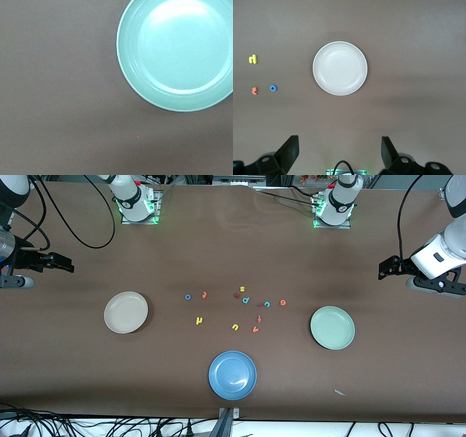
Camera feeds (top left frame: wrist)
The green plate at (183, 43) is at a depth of 516 mm.
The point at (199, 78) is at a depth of 520 mm.
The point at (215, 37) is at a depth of 508 mm.
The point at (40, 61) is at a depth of 554 mm.
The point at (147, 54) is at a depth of 524 mm.
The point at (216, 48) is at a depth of 510 mm.
